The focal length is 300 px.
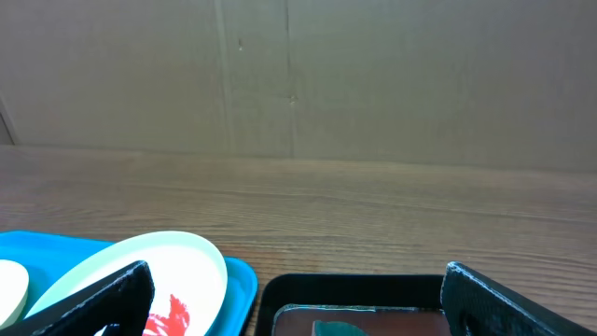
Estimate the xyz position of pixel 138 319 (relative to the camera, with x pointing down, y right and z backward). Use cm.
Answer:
(4.5, -4.6, -8.8)

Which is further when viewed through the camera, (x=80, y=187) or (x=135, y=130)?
(x=135, y=130)

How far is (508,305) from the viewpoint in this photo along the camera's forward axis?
0.067 m

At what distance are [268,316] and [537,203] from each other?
0.439 metres

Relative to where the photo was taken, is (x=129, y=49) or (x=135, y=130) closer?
(x=129, y=49)

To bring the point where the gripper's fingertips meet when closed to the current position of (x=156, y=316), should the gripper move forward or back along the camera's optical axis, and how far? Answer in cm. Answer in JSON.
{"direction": "forward", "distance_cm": 19.5}

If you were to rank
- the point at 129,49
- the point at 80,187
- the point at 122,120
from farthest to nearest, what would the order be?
the point at 122,120 → the point at 129,49 → the point at 80,187

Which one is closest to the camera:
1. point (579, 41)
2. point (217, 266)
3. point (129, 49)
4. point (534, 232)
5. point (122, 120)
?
point (217, 266)

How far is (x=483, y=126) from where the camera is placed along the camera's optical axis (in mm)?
551

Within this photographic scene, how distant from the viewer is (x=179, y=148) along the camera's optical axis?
728 mm

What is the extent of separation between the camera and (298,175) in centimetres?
58.3

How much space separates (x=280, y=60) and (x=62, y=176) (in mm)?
516

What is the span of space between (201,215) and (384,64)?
0.413m

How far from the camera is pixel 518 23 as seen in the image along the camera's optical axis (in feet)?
1.575

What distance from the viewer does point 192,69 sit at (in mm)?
641

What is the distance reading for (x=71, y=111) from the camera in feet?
2.504

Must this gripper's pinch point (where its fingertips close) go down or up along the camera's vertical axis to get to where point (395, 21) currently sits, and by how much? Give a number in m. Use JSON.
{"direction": "up", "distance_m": 0.284}

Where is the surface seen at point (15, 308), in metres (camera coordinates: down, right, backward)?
(0.139, -0.275, -0.296)

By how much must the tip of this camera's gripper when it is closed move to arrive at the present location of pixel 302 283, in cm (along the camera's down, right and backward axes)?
(7.8, 0.7, -19.8)

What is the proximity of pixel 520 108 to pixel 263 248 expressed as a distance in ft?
1.647

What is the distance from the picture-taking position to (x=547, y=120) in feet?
1.719

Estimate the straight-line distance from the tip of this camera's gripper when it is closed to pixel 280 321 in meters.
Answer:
0.223

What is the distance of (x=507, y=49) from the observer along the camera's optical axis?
497 millimetres

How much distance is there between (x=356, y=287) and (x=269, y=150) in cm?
42.8

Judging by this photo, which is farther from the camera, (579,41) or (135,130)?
(135,130)

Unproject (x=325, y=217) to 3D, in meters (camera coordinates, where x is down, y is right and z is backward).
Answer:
(0.075, 0.044, -0.453)

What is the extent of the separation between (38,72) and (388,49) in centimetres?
82.5
